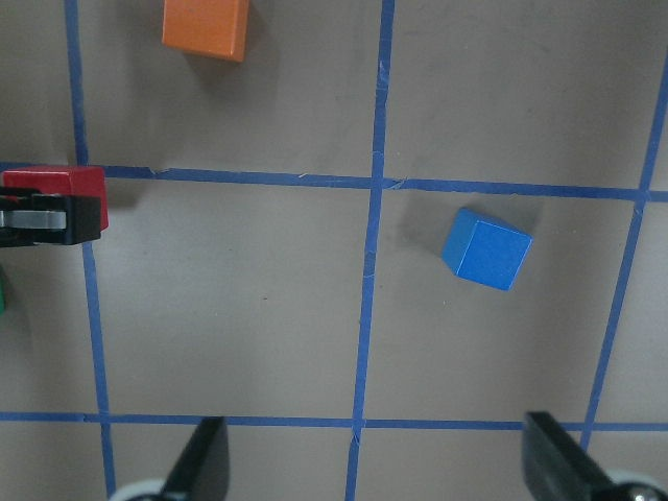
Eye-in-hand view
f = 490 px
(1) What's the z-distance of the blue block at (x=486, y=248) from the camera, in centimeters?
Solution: around 38.2 centimeters
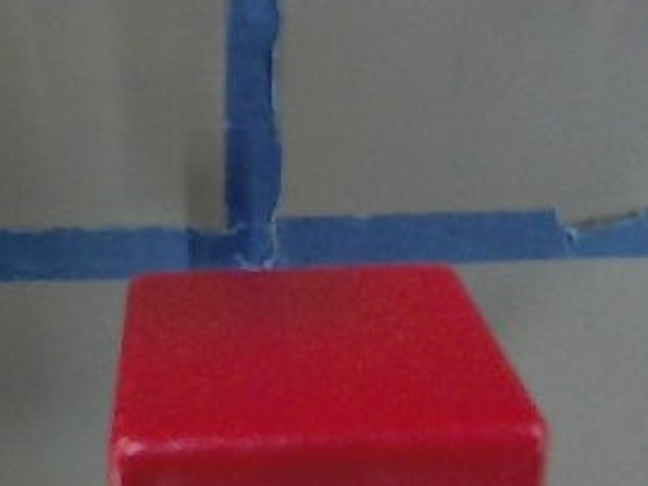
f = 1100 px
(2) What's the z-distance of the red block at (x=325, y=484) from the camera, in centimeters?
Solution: around 12.6 centimeters
